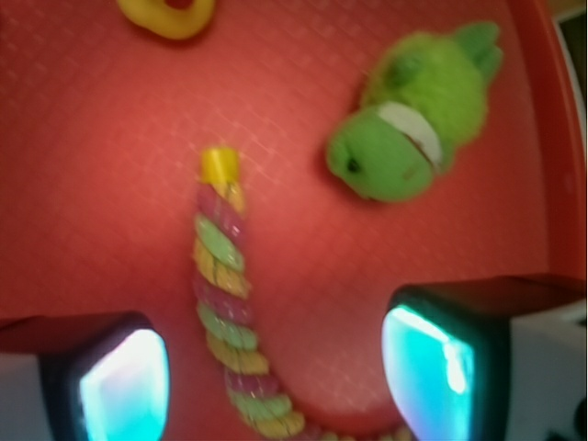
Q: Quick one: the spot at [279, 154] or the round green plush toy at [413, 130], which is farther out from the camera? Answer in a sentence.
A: The spot at [279, 154] is deeper.
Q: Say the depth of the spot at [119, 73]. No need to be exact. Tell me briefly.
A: 103 millimeters.
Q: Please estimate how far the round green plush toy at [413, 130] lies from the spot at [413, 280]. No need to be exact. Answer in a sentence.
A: I get 69 millimeters.
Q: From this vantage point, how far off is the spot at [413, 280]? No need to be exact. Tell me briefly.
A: Depth: 132 millimeters.
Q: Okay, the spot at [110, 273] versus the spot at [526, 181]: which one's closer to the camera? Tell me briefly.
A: The spot at [110, 273], by the look of it.
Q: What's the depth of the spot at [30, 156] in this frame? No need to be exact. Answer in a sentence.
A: It's 100 millimeters away.
